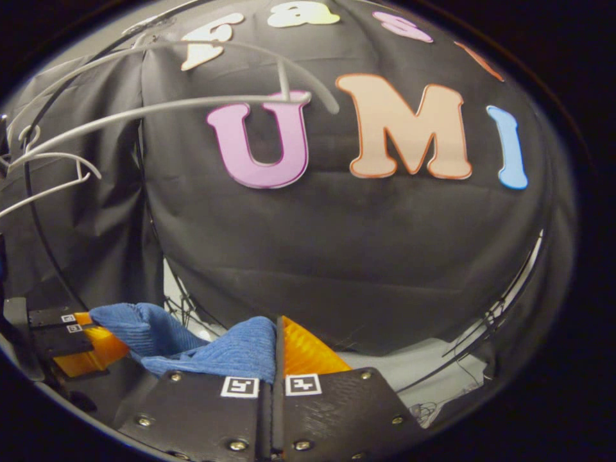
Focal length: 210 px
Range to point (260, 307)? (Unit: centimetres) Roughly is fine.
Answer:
73 centimetres
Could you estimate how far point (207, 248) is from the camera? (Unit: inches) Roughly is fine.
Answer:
26 inches
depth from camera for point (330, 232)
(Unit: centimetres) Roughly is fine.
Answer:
55 centimetres
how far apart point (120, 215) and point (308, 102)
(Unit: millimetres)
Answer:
701 millimetres
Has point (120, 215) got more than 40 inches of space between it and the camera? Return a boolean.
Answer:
false
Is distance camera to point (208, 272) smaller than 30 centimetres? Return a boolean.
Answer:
false
